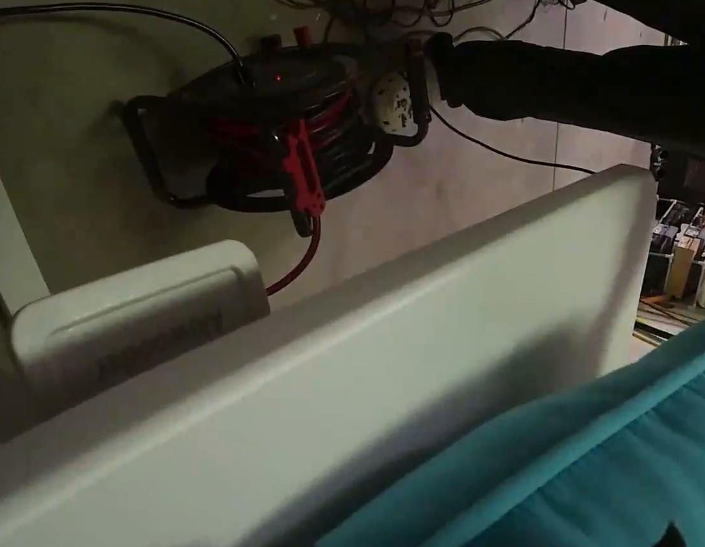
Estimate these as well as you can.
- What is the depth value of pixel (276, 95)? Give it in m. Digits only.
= 0.893
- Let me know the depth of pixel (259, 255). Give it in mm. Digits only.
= 1208
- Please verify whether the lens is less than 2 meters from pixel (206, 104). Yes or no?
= Yes
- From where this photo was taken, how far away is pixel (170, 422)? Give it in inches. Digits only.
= 4.4
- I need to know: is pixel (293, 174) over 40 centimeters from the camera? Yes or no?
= Yes
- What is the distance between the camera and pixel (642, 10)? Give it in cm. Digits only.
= 103.3
